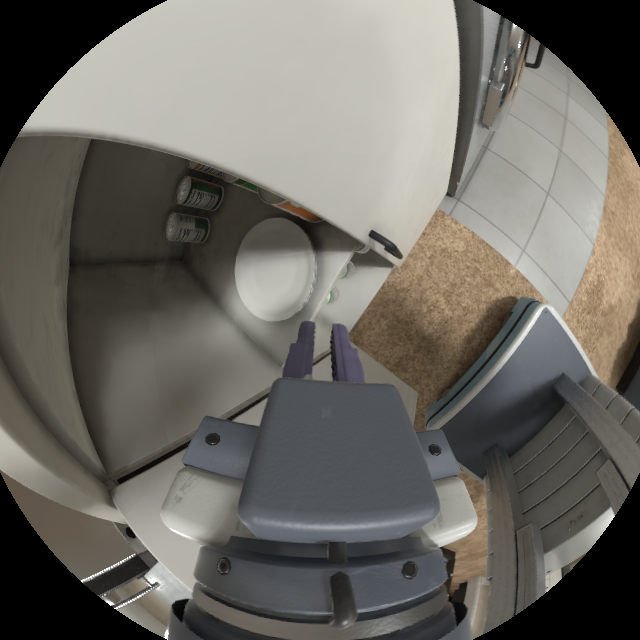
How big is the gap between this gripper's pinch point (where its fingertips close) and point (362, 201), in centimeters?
12.7

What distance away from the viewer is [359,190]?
15.9cm

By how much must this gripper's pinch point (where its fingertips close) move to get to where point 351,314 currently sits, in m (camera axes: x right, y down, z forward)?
(0.104, -0.028, 0.546)

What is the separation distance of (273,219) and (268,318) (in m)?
0.192

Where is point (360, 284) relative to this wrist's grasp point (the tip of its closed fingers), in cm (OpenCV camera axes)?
(13.0, -12.5, 51.5)

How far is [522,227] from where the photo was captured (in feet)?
1.514

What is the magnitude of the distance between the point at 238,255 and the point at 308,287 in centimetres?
18.8

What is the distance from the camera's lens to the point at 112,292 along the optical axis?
311 mm

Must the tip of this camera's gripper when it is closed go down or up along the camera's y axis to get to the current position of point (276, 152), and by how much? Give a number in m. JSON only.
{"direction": "up", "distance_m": 0.090}

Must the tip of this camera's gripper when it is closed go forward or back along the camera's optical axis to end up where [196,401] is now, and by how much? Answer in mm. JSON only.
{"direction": "forward", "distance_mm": 107}

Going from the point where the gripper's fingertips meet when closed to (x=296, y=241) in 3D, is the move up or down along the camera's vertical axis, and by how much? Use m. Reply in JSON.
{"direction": "up", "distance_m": 0.150}

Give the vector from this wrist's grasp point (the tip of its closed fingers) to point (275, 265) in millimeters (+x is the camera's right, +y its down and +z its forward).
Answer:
(-88, -114, 228)

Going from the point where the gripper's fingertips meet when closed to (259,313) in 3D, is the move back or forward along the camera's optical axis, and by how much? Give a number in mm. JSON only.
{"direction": "forward", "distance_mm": 250}

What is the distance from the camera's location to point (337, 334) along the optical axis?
0.147 m

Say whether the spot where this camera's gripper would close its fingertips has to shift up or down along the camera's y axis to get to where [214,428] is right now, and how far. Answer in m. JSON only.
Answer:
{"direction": "down", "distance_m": 0.023}

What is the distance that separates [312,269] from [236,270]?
189 mm

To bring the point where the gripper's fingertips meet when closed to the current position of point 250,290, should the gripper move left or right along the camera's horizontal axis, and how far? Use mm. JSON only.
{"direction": "left", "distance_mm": 149}

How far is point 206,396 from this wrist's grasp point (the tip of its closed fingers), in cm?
24.9

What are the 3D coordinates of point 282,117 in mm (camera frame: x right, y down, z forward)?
(-17, -92, 65)

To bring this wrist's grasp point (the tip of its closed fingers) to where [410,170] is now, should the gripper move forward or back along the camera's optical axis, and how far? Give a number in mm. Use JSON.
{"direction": "forward", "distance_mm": 38}
